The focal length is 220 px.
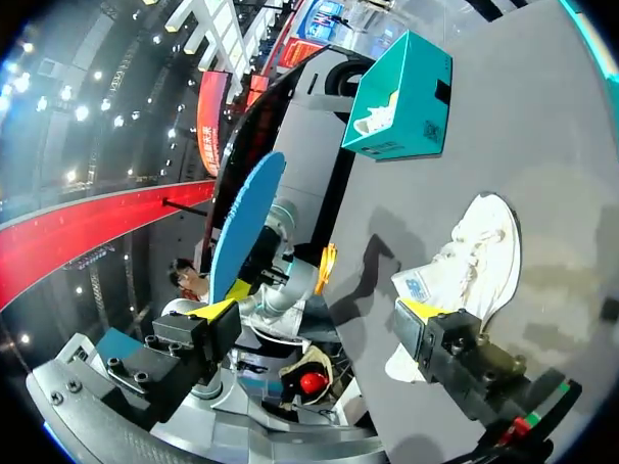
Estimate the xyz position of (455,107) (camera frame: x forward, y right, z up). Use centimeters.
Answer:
(34.4, 32.6, 27.7)

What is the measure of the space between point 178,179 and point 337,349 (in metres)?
6.306

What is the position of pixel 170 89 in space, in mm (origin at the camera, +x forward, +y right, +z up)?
(4083, -3908, 3892)

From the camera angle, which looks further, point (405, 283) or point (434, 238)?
point (434, 238)

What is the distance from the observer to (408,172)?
0.523 meters

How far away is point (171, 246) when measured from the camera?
570.3 centimetres

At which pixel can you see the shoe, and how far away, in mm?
[466, 260], 206 mm

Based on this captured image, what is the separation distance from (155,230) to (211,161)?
9.037ft

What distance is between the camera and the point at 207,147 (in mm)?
5529

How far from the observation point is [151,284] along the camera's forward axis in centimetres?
546.1

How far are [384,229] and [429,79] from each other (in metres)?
0.422

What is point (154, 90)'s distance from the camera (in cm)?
359.7

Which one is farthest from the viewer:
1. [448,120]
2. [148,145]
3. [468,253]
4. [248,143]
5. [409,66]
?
[148,145]

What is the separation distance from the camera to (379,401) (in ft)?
1.214

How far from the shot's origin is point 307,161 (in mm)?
2528

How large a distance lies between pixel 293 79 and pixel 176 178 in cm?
519.8

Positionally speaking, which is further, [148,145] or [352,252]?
[148,145]

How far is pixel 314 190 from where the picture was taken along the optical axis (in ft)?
8.688

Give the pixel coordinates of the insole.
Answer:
(246, 225)
